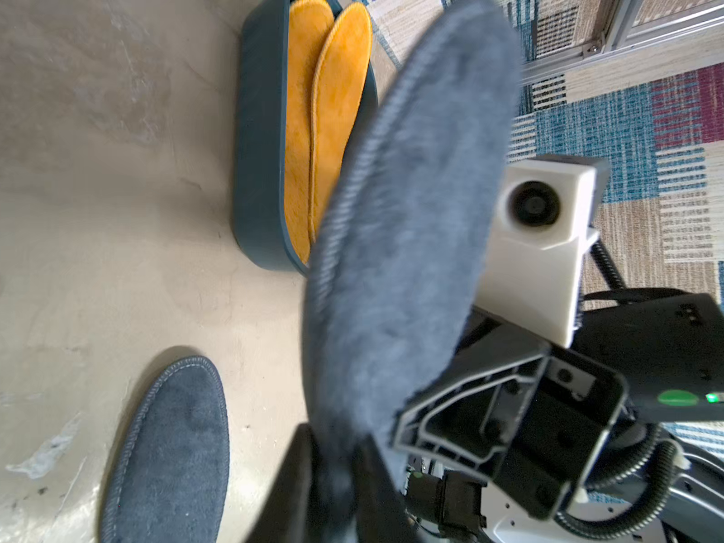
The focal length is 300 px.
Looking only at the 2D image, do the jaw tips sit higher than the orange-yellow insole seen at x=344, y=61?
no
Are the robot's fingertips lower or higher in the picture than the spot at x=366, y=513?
higher
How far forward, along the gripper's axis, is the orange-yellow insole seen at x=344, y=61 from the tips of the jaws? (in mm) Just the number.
293
